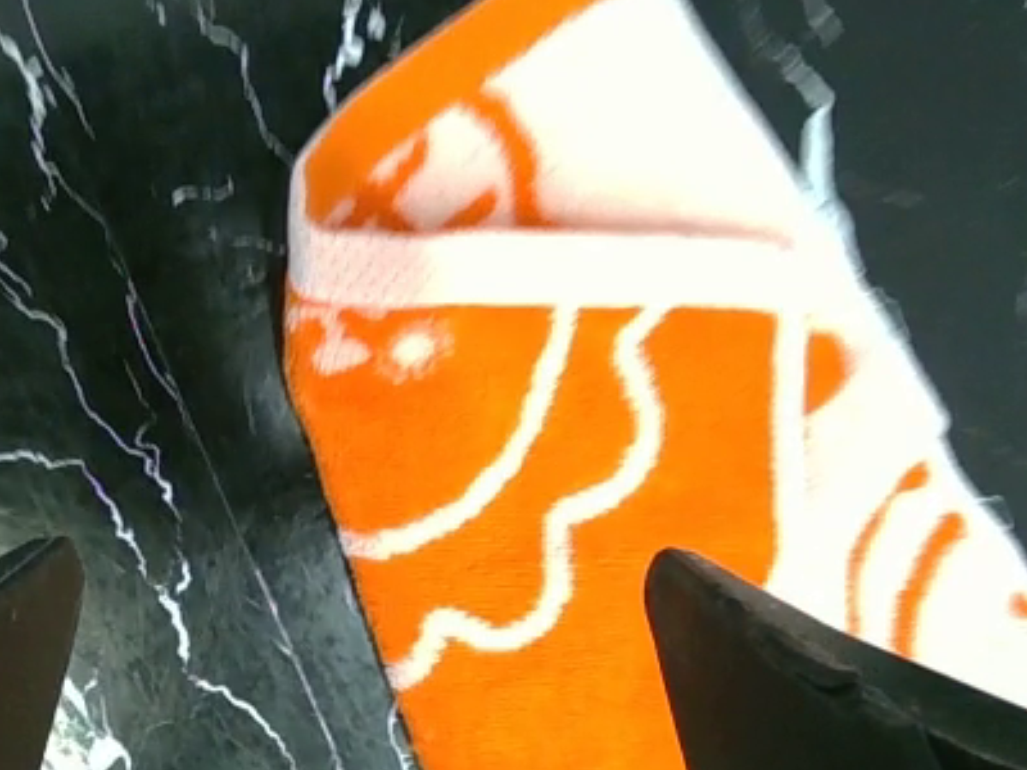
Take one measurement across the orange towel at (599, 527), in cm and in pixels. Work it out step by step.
Physical span ≈ 14.9 cm
Edge pixels: (382, 667), (899, 336)
Span in the image = sqrt((899 - 382)^2 + (667 - 336)^2) = 614 px
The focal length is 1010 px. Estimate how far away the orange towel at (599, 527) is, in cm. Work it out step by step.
Distance from the camera = focal length * physical span / span in the image = 1010 * 14.9 / 614 = 24.5 cm
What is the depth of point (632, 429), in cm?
23.1
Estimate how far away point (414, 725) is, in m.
0.23
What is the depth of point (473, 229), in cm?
21.7
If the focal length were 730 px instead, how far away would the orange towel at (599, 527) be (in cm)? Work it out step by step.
Distance from the camera = focal length * physical span / span in the image = 730 * 14.9 / 614 = 17.7 cm
